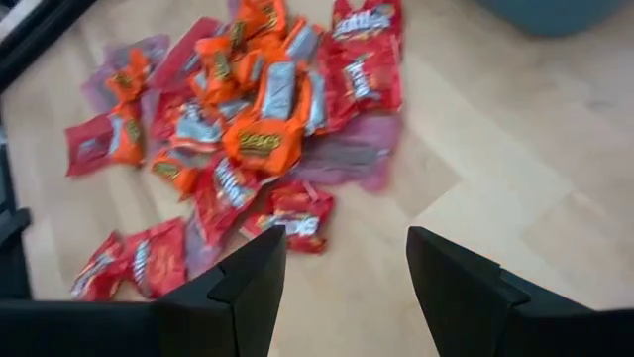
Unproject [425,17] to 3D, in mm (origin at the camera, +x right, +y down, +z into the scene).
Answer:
(94, -145, 283)

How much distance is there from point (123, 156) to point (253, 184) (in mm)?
171

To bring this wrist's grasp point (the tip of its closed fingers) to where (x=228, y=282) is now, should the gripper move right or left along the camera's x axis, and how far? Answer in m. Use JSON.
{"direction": "left", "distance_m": 0.029}

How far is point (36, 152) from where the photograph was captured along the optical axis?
433mm

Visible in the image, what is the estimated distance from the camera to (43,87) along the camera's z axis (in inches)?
18.72

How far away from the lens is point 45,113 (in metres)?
0.453

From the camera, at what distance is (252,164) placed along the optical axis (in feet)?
0.879

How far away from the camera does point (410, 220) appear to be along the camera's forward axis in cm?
23.7

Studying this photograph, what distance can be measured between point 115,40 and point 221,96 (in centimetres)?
26.9

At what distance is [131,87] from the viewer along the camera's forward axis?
37.5cm

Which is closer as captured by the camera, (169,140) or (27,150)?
(169,140)

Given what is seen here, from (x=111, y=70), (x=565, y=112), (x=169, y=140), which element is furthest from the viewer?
(x=111, y=70)

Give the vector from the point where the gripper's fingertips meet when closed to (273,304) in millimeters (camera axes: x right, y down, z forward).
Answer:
(-23, 16, -21)

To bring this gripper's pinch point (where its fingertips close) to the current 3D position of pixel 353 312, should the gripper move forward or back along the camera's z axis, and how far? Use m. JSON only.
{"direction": "forward", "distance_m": 0.123}

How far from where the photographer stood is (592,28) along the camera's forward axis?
0.759 feet

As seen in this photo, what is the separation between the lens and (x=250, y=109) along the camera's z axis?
293 mm

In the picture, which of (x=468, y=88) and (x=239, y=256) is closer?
(x=239, y=256)

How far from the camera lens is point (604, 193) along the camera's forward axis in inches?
7.88

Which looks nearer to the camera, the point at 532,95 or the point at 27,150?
the point at 532,95

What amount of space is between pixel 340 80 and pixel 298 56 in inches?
1.94

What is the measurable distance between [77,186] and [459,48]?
438mm

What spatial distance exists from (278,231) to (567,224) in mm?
200

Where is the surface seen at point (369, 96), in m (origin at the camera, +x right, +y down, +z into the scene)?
(0.041, -0.068, 0.260)

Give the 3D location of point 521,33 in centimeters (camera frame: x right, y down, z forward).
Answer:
(15.8, -11.5, 24.8)

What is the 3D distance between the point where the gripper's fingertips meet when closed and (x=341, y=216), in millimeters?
148

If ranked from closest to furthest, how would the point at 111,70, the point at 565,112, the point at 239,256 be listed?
the point at 239,256, the point at 565,112, the point at 111,70

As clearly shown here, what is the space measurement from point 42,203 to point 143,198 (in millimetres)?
169
